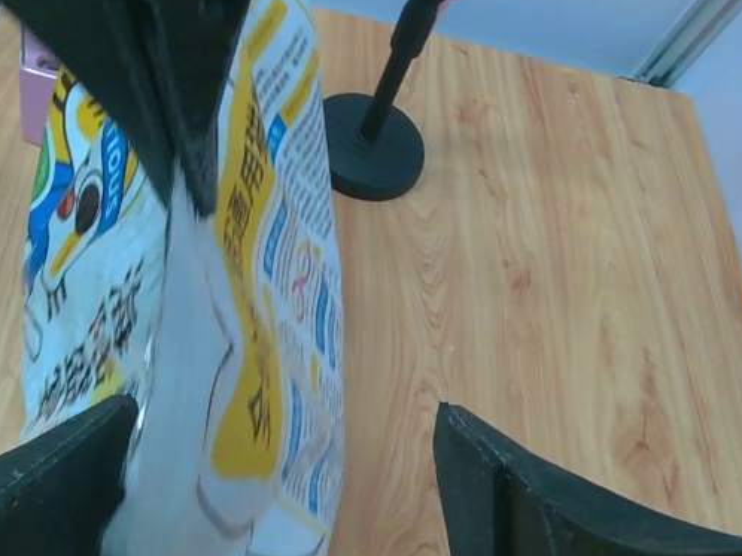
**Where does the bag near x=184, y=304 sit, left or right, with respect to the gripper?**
Left.

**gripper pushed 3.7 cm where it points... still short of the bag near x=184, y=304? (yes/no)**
No.

